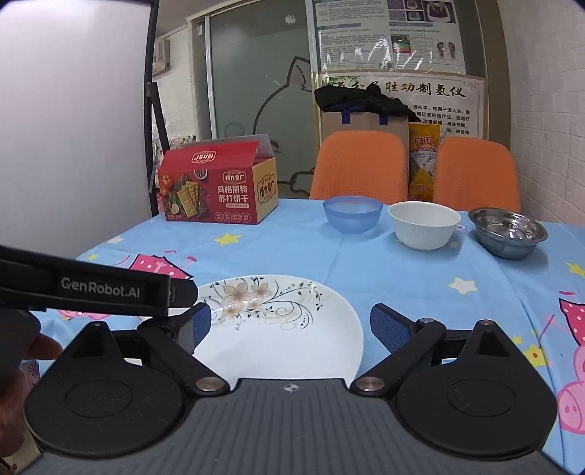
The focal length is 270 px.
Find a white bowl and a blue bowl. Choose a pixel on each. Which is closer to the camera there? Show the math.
White bowl: at (425, 226), depth ≈ 32.7 cm
Blue bowl: at (352, 215), depth ≈ 39.7 cm
Compare the depths: 32.7 < 39.7
Answer: white bowl
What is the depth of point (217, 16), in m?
1.330
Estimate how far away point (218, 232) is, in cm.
47.3
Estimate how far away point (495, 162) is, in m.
0.776
